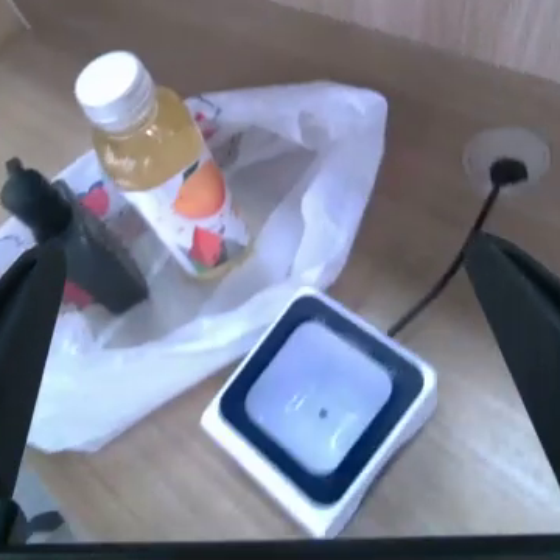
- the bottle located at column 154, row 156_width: 6cm
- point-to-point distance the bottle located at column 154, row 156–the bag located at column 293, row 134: 15cm
